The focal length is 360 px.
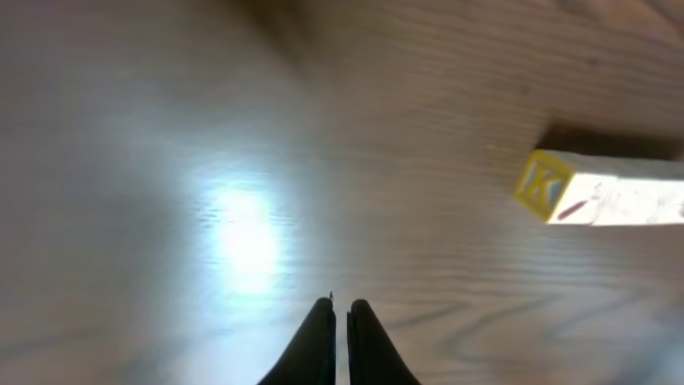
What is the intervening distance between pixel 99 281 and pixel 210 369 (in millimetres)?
86

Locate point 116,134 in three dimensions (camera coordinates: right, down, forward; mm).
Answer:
(-86, -22, 134)

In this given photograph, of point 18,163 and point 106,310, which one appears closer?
point 18,163

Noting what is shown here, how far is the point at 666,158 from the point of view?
0.749 feet

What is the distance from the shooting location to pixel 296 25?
0.133 meters

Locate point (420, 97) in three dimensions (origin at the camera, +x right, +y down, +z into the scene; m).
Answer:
(0.036, -0.043, 0.161)

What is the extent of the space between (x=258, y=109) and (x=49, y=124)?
0.244ft

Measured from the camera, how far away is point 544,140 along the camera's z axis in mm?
193

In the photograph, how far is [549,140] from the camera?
0.193 meters

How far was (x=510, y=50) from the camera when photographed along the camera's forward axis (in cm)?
16.2

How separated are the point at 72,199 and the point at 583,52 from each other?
0.788 ft

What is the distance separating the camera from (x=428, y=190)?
7.39 inches

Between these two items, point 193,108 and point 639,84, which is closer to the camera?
point 193,108

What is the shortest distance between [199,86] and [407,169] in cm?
10.2

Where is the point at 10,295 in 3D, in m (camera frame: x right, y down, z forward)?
(-0.145, 0.045, 0.154)

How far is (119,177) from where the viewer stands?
0.142 meters

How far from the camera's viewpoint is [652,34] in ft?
0.585

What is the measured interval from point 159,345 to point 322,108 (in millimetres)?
154

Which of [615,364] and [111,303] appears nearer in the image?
[111,303]

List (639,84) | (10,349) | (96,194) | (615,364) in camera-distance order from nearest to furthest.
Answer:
(96,194)
(10,349)
(639,84)
(615,364)

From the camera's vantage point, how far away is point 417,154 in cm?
17.5

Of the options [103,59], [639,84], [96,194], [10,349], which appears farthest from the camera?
[639,84]

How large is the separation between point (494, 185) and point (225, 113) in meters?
0.147
